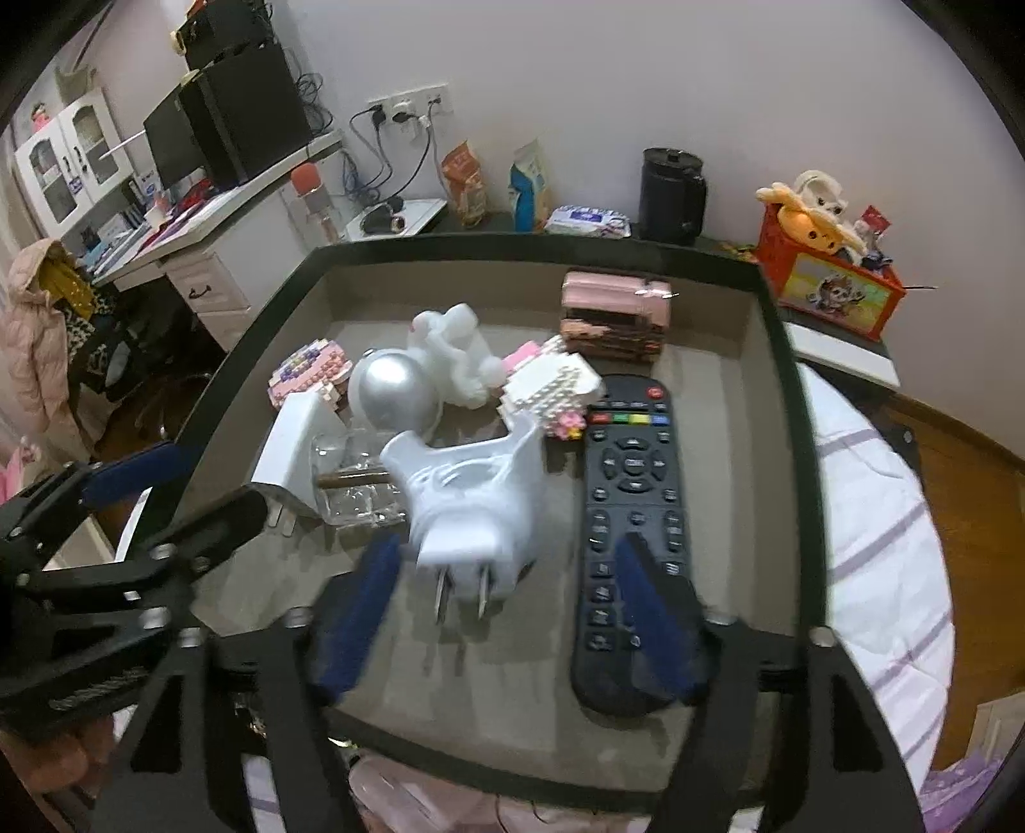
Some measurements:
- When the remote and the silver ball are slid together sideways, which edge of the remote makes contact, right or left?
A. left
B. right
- A. left
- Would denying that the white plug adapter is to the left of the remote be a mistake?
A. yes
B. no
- A. yes
